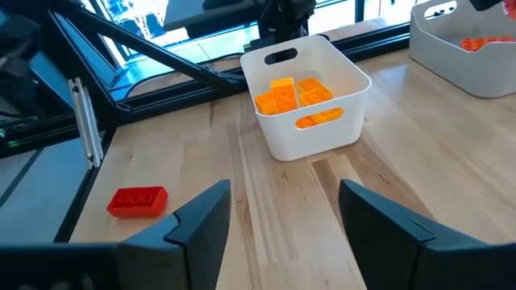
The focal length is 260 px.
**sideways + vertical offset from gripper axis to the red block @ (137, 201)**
6.4 inches left; 4.6 inches down

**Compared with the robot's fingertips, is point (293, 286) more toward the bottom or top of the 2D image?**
bottom

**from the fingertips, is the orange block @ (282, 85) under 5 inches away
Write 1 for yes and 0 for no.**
0

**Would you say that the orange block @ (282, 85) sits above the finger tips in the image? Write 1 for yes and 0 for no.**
1

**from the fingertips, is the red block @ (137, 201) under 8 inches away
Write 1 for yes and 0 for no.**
0

